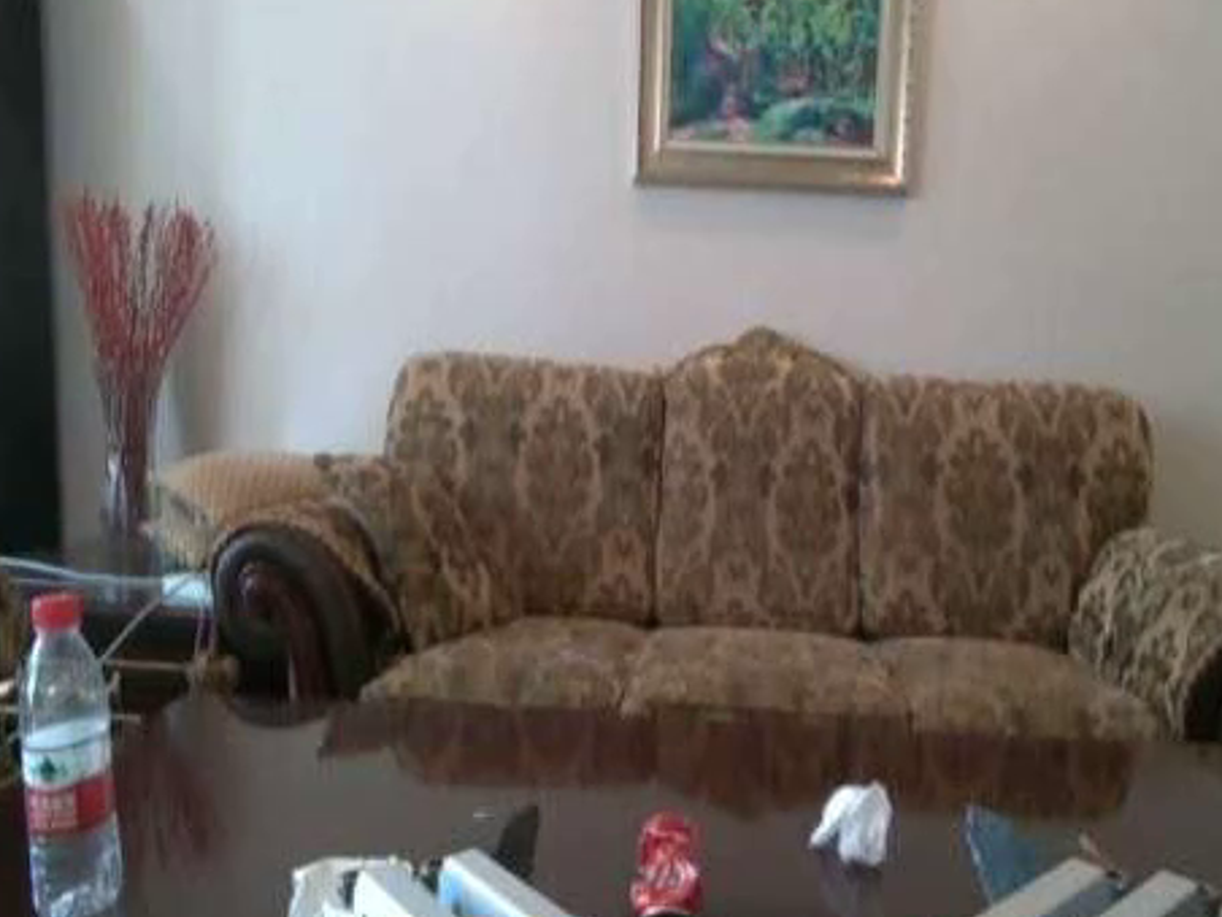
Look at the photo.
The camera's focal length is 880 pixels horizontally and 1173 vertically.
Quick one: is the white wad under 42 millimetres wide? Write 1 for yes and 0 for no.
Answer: 0
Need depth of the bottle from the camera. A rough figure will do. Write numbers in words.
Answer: Seven hundred thirty-three millimetres.
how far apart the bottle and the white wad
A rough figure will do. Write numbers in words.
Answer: Seven hundred twenty-three millimetres.
